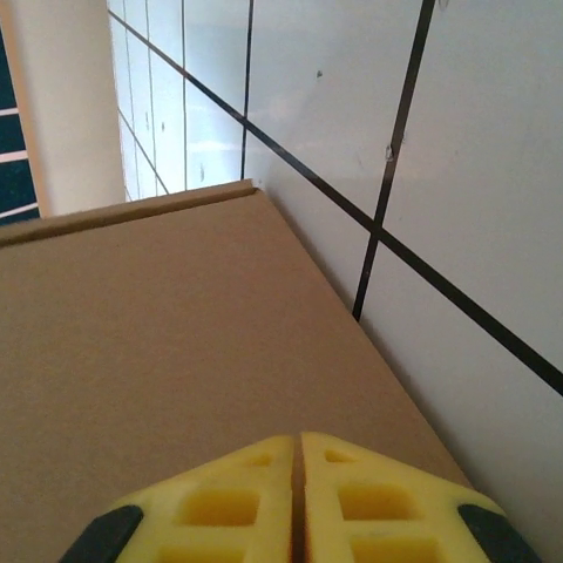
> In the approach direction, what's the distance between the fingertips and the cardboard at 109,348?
1.7 in
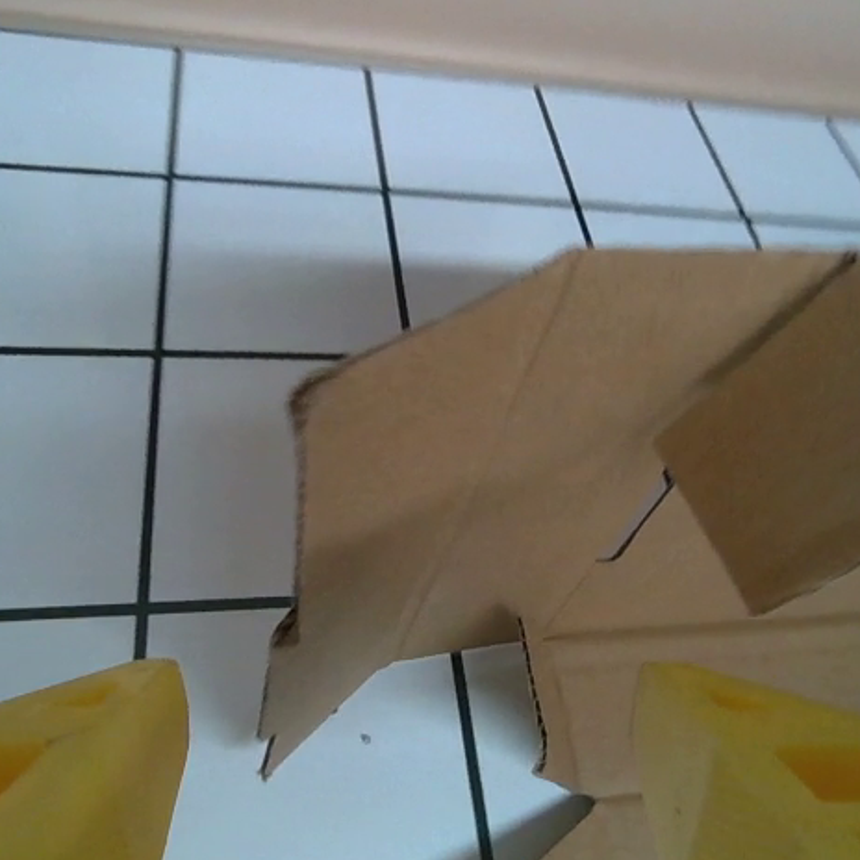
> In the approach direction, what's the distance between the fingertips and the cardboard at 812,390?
2.0 in
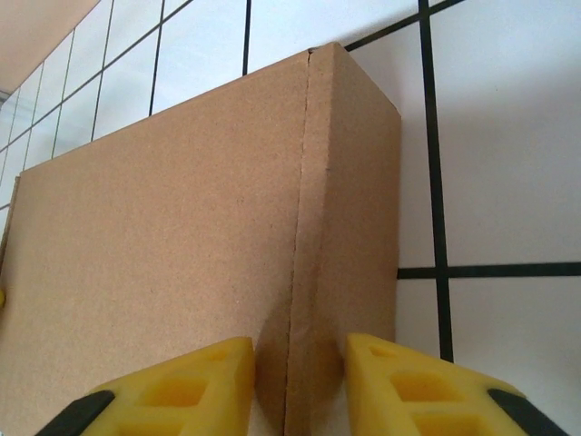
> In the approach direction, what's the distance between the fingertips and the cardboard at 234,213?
1.5 in
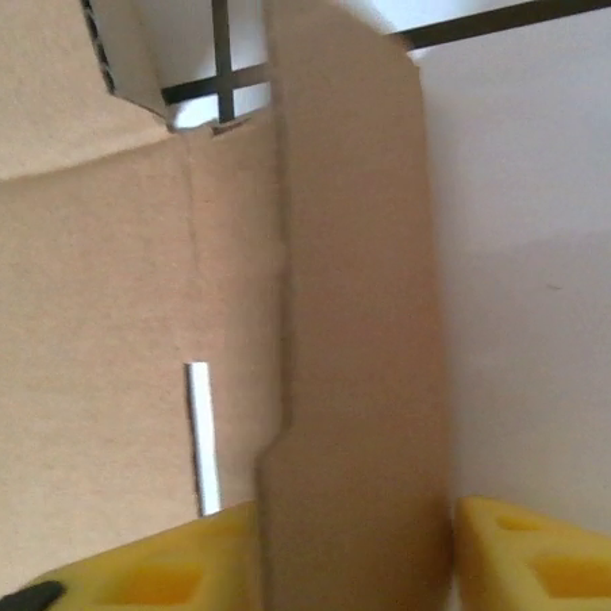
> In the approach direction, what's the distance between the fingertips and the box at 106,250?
2.1 in
